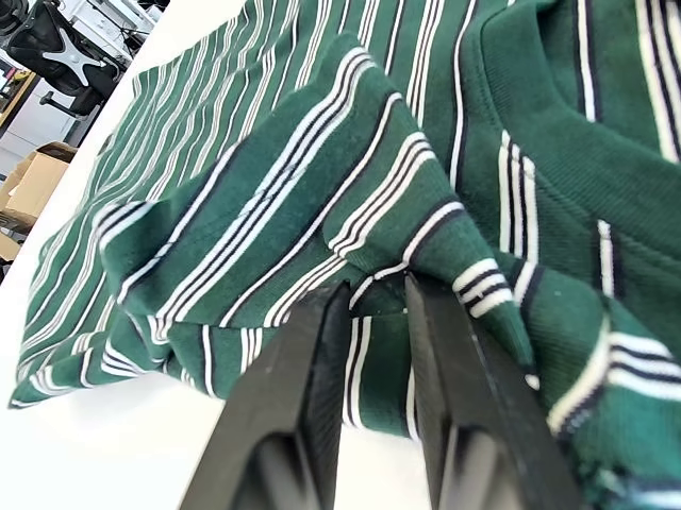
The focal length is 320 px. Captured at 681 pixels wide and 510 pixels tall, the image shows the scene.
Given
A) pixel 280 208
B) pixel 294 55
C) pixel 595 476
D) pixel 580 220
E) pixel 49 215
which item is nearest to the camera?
pixel 595 476

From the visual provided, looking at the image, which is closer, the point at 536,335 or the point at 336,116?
the point at 536,335

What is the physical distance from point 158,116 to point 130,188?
90 mm

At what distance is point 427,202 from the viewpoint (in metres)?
0.088

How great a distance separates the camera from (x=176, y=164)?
0.245m

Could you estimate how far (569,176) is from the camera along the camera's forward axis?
0.299 ft

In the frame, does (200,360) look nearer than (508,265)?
No

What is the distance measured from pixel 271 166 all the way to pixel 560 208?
9.5 cm

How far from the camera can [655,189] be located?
8.1 cm

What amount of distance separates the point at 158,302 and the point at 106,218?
3.5 cm

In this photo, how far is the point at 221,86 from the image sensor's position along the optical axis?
0.864ft

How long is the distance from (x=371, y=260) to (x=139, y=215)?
0.279 feet

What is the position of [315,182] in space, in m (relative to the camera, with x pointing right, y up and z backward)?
(-0.013, 0.033, -0.119)

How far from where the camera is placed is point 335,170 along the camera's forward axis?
11.7cm

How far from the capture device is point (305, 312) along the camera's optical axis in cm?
7.5

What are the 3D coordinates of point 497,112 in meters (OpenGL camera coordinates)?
(0.049, 0.054, -0.108)

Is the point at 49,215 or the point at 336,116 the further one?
the point at 49,215

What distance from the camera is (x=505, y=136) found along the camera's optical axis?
10.4 cm

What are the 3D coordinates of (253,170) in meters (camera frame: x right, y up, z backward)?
(-0.036, 0.038, -0.120)

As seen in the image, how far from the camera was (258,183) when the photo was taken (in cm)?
12.1

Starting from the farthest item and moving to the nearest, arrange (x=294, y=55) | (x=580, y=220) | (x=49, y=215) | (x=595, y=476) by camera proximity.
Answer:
(x=49, y=215), (x=294, y=55), (x=580, y=220), (x=595, y=476)

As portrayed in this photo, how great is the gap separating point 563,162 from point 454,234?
4.4 centimetres

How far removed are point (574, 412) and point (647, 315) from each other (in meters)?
0.032
